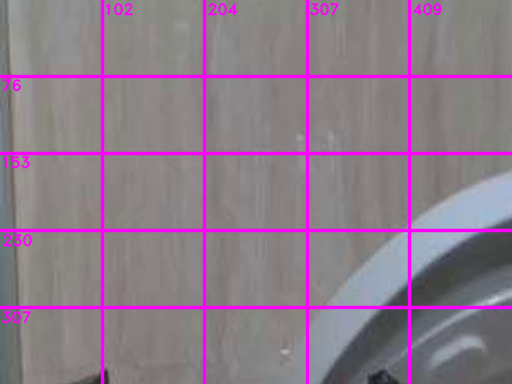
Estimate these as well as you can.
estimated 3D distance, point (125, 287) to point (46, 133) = 10.3 inches
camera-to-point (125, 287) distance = 38.9 inches
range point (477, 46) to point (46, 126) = 31.7 inches
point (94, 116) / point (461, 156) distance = 26.8 inches
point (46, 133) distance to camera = 39.1 inches
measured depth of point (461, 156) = 41.1 inches
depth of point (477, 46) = 41.1 inches
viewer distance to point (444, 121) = 41.0 inches
